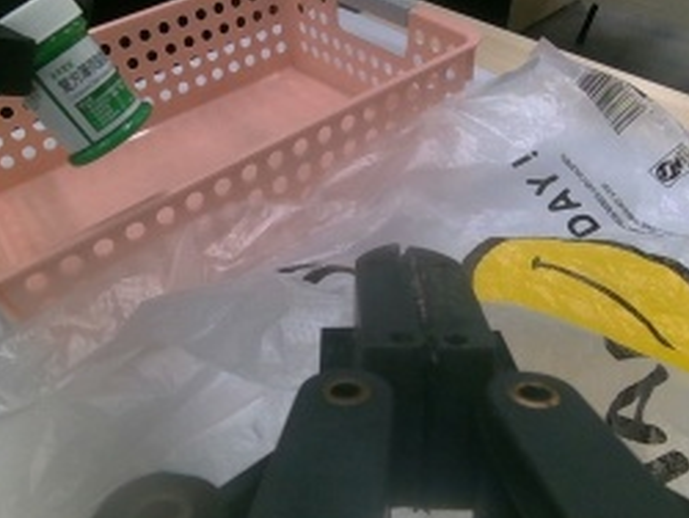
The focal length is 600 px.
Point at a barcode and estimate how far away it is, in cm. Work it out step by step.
Location: (615, 97)
Opposite edges: (595, 72), (633, 119)
Apparent size = √((633 − 595)² + (119 − 72)²) = 60 px
Actual size ≈ 3.2 cm
Distance from the camera = focal length × actual size / apparent size = 600 × 3.2 / 60 = 32.0 cm
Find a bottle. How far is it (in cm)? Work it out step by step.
Location: (84, 103)
Opposite edges: (27, 105), (101, 51)
Apparent size = √((101 − 27)² + (105 − 51)²) = 92 px
Actual size ≈ 3.2 cm
Distance from the camera = focal length × actual size / apparent size = 600 × 3.2 / 92 = 20.9 cm
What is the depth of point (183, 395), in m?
0.28
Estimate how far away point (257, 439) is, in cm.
25.9
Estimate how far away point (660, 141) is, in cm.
30.4
